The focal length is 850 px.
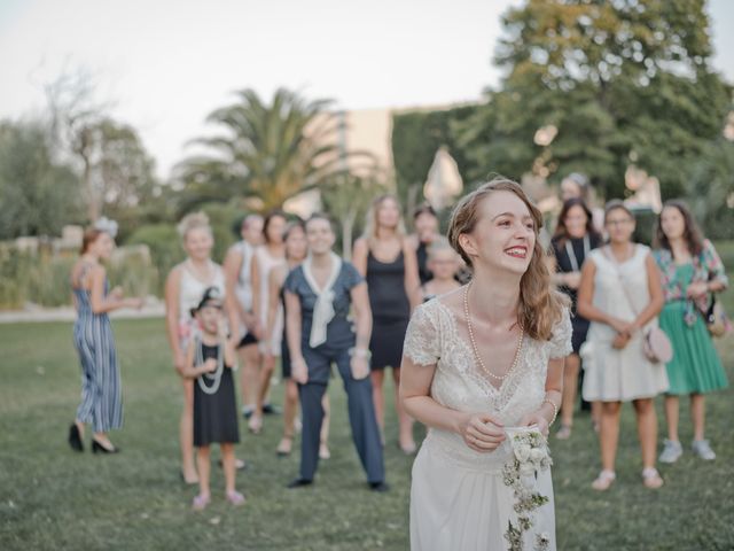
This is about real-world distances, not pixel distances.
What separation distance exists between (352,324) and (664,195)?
29.9 metres

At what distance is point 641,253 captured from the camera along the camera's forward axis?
6.34 meters

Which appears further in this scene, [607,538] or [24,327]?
[24,327]

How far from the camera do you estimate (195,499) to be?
616 cm

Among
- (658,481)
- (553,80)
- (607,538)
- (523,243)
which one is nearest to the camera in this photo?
(523,243)

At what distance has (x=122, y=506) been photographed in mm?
6188

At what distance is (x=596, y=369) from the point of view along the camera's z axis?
6.41 m

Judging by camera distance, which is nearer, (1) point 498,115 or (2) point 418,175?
(1) point 498,115

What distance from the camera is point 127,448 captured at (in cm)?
816

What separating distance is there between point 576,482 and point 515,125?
27095 mm

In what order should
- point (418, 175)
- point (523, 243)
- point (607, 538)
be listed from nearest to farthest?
1. point (523, 243)
2. point (607, 538)
3. point (418, 175)

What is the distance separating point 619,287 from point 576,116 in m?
26.5

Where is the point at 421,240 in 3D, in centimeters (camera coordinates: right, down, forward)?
(53, -34, 836)

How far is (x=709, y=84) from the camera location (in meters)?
32.3

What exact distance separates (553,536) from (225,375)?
3.67 meters

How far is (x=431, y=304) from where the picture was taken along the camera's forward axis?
316 cm

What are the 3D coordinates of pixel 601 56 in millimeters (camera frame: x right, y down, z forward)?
(8803, -8200, 32031)

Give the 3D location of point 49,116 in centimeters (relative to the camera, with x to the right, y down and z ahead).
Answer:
(-1210, -606, 3256)

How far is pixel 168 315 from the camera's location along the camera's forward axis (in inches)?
272

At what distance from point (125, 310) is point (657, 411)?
19.1 metres

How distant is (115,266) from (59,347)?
8.17 m

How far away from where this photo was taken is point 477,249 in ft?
10.2

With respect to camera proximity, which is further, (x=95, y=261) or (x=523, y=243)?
(x=95, y=261)
